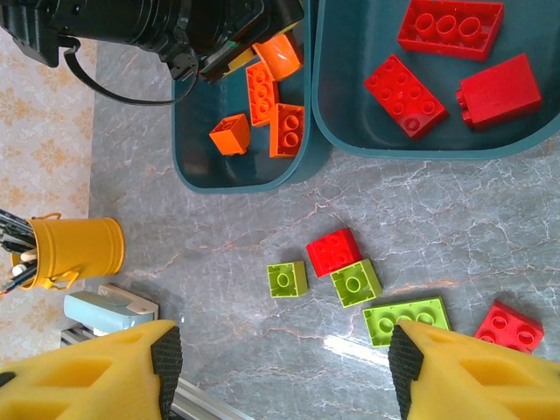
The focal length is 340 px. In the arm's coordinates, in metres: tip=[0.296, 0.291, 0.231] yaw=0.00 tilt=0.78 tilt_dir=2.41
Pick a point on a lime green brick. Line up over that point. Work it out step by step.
Lime green brick: pixel (429, 311)
Where the gripper would land: (446, 259)
Error right in the image ≈ -0.010 m
Error up in the image ≈ -0.039 m
Image right, in the arm's axes = (cos(yaw), sin(yaw)) = (cos(0.00), sin(0.00)) = (1.000, 0.000)
Image up, in the arm's axes = (-sin(yaw), cos(yaw)) = (0.000, 1.000)
Move = error right · image right + error up · image up = -0.010 · (1.000, 0.000) + (-0.039) · (0.000, 1.000) = (-0.010, -0.039) m
Target = tip + move = (0.296, 0.291) + (-0.010, -0.039) = (0.286, 0.252) m
Distance to move = √((-0.010)² + (-0.039)²) = 0.040 m
Lined up already (within 0.02 m)? 0.040 ≥ 0.02, so no
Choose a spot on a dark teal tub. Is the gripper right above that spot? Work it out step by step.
Dark teal tub: pixel (356, 30)
Where the gripper would land: (446, 259)
Error right in the image ≈ -0.064 m
Error up in the image ≈ 0.195 m
Image right, in the arm's axes = (cos(yaw), sin(yaw)) = (cos(0.00), sin(0.00)) = (1.000, 0.000)
Image up, in the arm's axes = (-sin(yaw), cos(yaw)) = (0.000, 1.000)
Move = error right · image right + error up · image up = -0.064 · (1.000, 0.000) + 0.195 · (0.000, 1.000) = (-0.064, 0.195) m
Target = tip + move = (0.296, 0.291) + (-0.064, 0.195) = (0.232, 0.486) m
Distance to move = √((-0.064)² + 0.195²) = 0.205 m
Lined up (within 0.02 m)? 0.205 ≥ 0.02, so no
